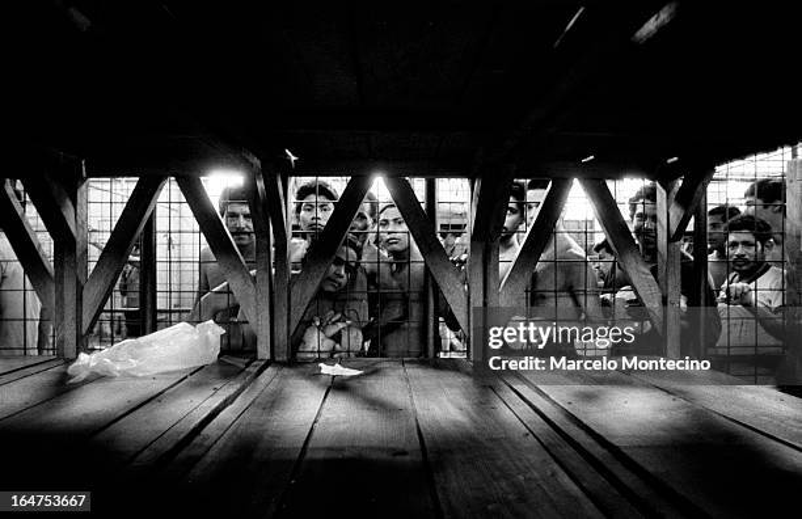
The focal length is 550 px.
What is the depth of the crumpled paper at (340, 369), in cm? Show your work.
Edge pixels: (318, 369), (363, 371)
Actual span ~ 33.3 cm
Apparent span = sqrt((363 - 318)**2 + (371 - 369)**2) = 45 px
Depth = focal length * actual span / apparent span = 550 * 33.3 / 45 = 407.0 cm
